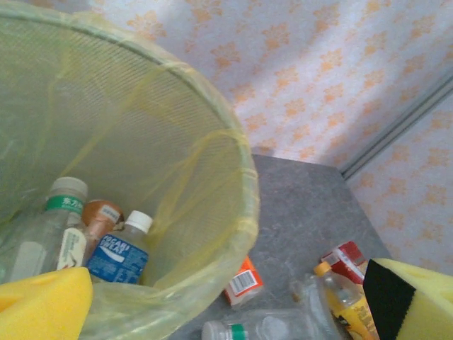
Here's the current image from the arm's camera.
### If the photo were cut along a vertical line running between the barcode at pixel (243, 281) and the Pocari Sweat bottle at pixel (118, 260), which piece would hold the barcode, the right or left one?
right

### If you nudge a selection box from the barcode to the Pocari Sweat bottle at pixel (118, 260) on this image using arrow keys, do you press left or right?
left

